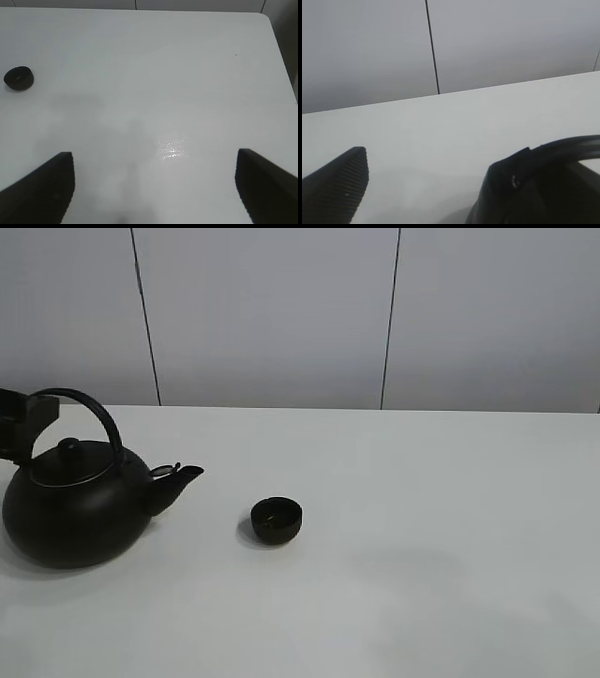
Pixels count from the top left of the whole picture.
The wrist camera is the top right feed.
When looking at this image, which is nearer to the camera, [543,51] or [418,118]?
[418,118]

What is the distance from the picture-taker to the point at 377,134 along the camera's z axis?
403mm

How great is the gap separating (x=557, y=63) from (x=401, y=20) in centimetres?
33.8

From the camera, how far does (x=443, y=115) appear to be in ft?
1.395

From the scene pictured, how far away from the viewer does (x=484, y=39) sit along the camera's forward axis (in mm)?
540

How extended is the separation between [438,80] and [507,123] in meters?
0.232

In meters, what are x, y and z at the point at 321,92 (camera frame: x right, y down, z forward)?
(-0.254, -0.040, 0.549)

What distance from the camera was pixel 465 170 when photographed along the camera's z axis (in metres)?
0.335

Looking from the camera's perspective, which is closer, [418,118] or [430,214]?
[430,214]

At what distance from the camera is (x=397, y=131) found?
1.324 feet

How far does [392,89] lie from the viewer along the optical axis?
576mm

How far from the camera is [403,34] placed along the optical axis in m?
0.508

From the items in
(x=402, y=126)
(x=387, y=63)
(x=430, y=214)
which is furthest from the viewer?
(x=387, y=63)

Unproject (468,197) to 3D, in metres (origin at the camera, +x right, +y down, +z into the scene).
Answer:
(0.016, 0.089, 0.303)

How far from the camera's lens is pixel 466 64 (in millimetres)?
570

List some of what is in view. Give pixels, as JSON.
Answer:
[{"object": "handle", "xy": [569, 145]}]

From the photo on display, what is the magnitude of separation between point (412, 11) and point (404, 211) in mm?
334

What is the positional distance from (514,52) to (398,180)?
366mm
